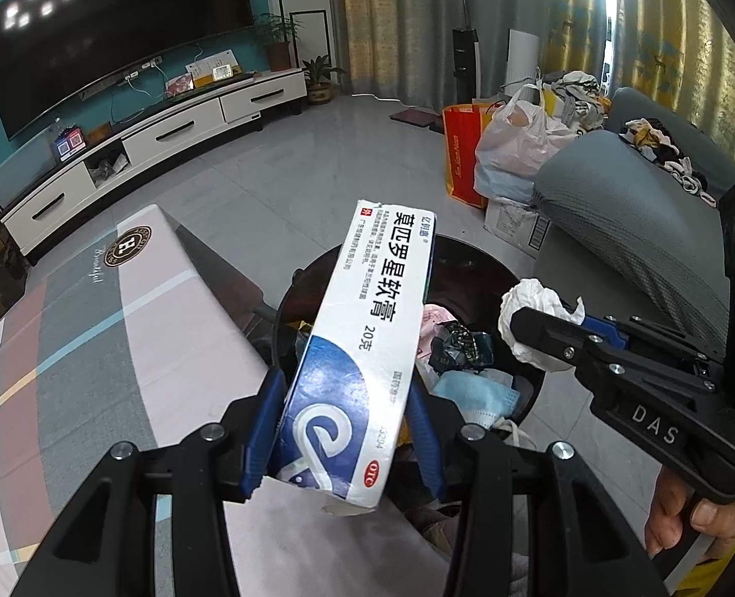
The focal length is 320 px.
How far would I have to move to get from the spot at pixel (302, 152) to the spot at pixel (99, 266) in a straight line in centimetres? Spell it out.

One hundred thirty centimetres

Tell me: the spot at pixel (154, 81) or the spot at pixel (99, 266), which is nearer the camera?

The spot at pixel (99, 266)

Say the depth of the spot at pixel (108, 259). Report lengths in centimetres. Spell it out.

Thirty-one centimetres

Need depth of the spot at pixel (444, 464) from the camera. Report lengths in centimetres. Spell it out.

Seven centimetres

Say which is nearer to the lens: the spot at pixel (426, 223) or the spot at pixel (245, 415).

The spot at pixel (245, 415)

what depth is the spot at pixel (302, 152) at
Report lengths in centimetres. Spell it out.

One hundred forty-two centimetres

